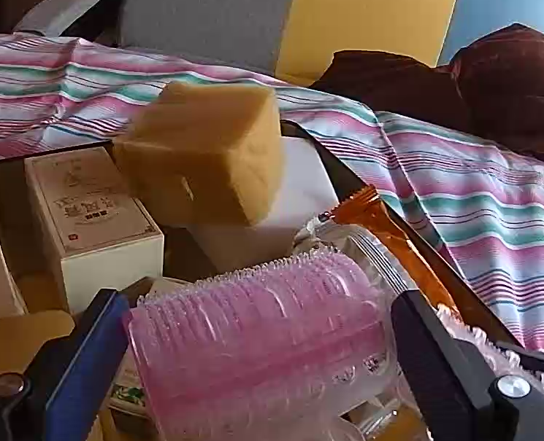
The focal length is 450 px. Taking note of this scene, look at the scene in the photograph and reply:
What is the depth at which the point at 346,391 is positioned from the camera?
108 mm

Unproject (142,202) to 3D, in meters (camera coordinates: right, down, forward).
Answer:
(-0.067, -0.009, 0.226)

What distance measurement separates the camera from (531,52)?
0.545 metres

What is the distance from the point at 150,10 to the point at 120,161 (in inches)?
32.96

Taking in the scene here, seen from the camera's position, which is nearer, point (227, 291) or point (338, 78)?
point (227, 291)

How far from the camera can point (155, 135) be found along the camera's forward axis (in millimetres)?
207

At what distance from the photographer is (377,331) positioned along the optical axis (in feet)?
0.361

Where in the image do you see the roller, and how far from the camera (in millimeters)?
(261, 350), 103 millimeters

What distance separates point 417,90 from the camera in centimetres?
58.8

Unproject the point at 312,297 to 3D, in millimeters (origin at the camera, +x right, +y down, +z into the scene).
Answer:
(10, 20, 113)

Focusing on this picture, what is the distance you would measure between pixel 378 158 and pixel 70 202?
0.304m

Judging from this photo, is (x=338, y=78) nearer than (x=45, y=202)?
No

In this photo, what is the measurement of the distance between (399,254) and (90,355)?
169 mm

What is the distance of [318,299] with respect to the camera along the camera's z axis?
0.113 m

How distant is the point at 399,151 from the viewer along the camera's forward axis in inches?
17.95

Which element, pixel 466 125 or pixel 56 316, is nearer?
pixel 56 316

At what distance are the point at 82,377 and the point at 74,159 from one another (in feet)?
0.601

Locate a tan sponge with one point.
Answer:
(207, 160)

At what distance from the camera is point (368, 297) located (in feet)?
0.374
